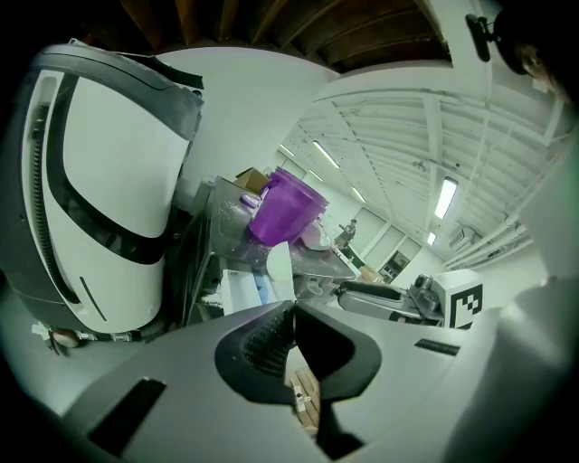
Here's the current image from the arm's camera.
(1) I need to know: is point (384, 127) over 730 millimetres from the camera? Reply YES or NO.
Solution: YES
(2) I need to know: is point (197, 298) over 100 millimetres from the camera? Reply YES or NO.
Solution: YES
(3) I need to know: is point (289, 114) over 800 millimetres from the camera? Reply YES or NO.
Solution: YES
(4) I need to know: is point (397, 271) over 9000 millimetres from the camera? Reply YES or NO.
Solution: NO
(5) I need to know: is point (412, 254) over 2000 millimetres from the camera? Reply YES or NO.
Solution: YES
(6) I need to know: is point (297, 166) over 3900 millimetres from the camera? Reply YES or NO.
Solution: YES
